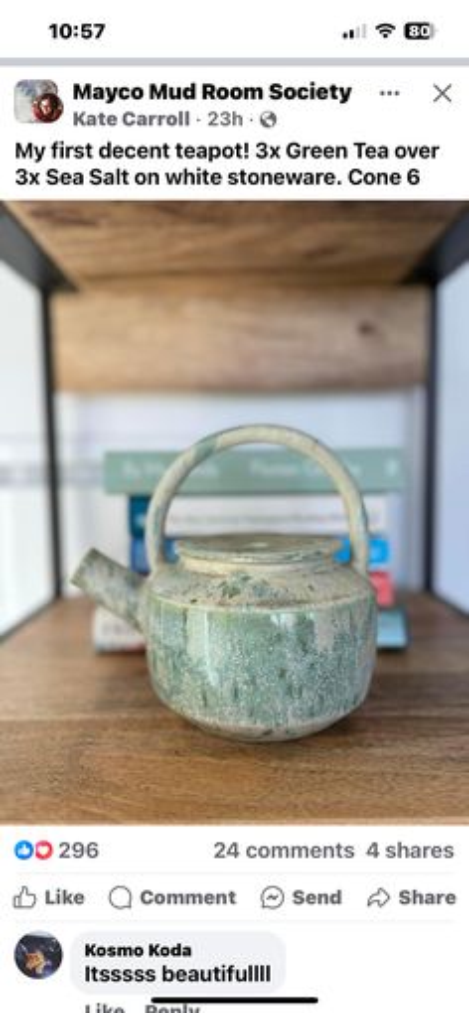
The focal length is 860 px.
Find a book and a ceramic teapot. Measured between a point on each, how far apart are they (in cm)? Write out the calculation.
Book: at (255, 471), depth ≈ 72.4 cm
Ceramic teapot: at (249, 612), depth ≈ 47.0 cm
Offset across the image ≈ 8.8 cm
Depth offset = 72.4 - 47.0 = 25.4 cm
Distance = √(offset across the image² + depth offset²) = √(8.8² + 25.4²) = 26.9 cm
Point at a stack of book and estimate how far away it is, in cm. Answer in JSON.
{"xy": [257, 511], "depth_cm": 72.1}
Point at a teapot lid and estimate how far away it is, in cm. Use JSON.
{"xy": [259, 549], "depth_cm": 50.2}
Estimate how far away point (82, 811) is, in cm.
45.3
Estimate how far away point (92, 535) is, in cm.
92.5
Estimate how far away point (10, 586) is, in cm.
96.0
